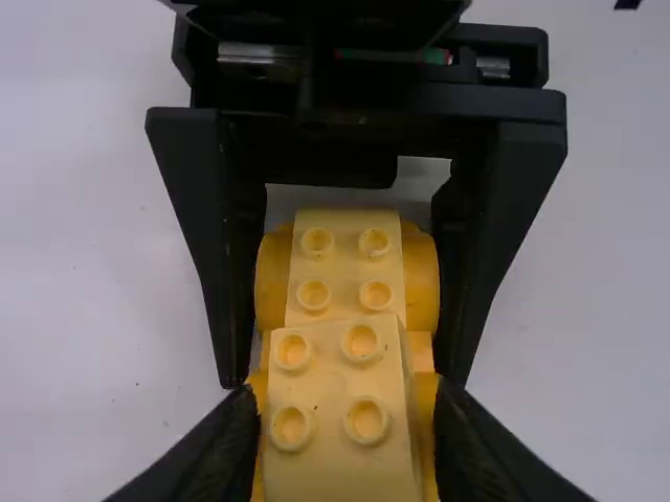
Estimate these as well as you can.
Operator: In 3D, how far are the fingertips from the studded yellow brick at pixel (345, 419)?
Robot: 0.5 inches
